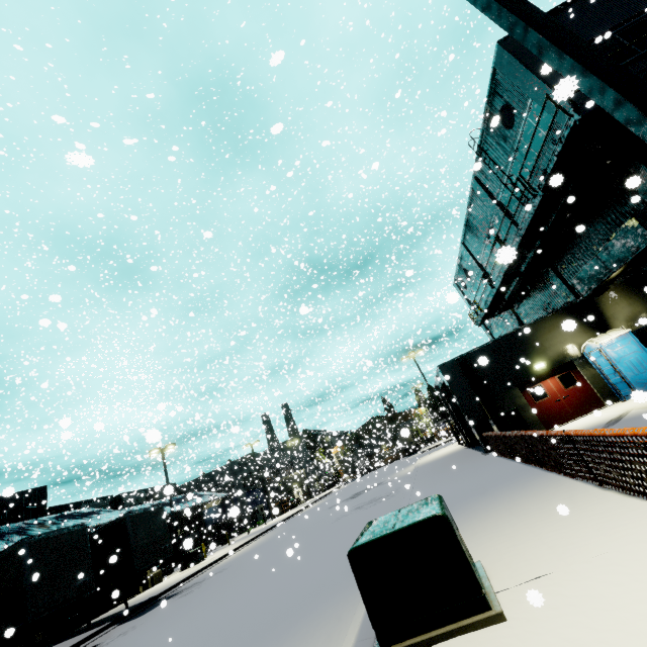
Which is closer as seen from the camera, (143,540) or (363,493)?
(143,540)

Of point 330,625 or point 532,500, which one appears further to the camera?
point 532,500

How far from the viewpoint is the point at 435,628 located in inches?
139

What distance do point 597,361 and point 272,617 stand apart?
16.9 metres

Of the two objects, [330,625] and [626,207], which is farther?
[626,207]

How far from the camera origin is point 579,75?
2.68 meters

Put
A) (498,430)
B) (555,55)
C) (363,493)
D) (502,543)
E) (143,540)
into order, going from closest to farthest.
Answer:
(555,55) < (502,543) < (498,430) < (143,540) < (363,493)

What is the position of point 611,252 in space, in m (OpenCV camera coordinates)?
(10.69, -2.65, 12.02)

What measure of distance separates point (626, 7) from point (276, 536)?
3420 cm

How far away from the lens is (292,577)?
33.1 ft

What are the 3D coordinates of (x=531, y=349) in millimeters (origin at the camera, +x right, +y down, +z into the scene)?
(11068, 1373, 17234)

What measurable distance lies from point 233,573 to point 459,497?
12703 mm

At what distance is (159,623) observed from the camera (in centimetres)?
1204

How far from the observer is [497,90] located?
15.6 meters

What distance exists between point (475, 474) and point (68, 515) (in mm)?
33339

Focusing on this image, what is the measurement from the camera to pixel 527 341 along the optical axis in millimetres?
17406

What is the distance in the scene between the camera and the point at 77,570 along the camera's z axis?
13.6 metres

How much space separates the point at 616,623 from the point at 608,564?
1059mm

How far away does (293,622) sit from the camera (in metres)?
6.57

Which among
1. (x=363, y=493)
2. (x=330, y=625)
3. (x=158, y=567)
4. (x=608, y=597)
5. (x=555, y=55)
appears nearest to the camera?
(x=555, y=55)

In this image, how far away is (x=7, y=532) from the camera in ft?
74.6

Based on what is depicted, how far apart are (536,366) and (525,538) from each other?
14.2 meters

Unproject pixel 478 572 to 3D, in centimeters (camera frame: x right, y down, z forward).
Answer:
(210, 337, 437)
